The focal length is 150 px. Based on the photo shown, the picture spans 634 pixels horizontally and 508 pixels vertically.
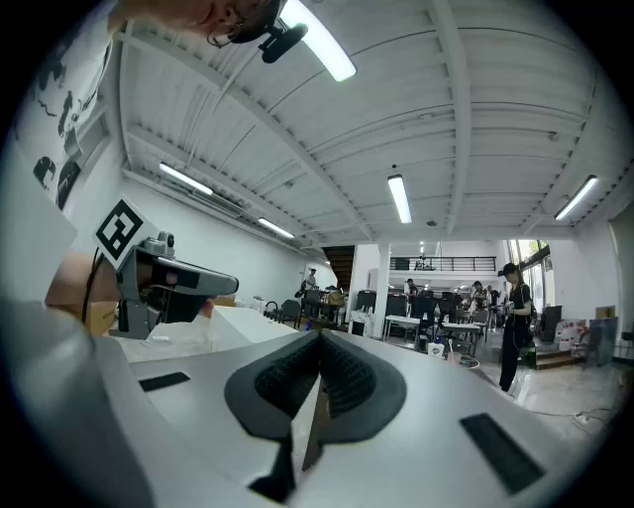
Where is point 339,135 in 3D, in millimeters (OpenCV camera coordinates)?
(259, -1560, 1636)

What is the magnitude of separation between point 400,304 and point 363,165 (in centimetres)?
336.3

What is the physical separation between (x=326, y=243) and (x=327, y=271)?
187.1cm

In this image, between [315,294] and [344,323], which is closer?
[344,323]

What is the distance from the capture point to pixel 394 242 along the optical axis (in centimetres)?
381.8

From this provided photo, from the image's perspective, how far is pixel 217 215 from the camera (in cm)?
380.8

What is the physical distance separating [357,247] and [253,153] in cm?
378.5

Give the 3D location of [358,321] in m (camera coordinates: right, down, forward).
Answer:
(0.917, 1.580, 3.314)

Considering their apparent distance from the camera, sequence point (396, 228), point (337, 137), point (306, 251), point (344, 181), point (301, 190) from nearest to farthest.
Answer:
point (337, 137) < point (344, 181) < point (301, 190) < point (396, 228) < point (306, 251)

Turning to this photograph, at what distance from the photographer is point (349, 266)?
568.0cm

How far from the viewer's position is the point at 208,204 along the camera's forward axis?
337.9cm

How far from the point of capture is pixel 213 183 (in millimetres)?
2900

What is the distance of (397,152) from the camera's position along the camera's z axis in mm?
1660

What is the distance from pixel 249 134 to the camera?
1722 mm

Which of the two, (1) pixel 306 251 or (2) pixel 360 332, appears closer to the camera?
(2) pixel 360 332

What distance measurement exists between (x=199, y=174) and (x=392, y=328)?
6019 millimetres

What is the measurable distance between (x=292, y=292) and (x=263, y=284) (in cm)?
144.9

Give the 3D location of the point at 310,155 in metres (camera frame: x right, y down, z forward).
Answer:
(-0.134, -1.523, 2.031)

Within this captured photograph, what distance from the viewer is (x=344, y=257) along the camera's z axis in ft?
17.778

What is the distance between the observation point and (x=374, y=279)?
17.303ft

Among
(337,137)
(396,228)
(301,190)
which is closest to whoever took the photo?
(337,137)

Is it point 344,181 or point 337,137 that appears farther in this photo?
point 344,181

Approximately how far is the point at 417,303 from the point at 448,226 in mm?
1947
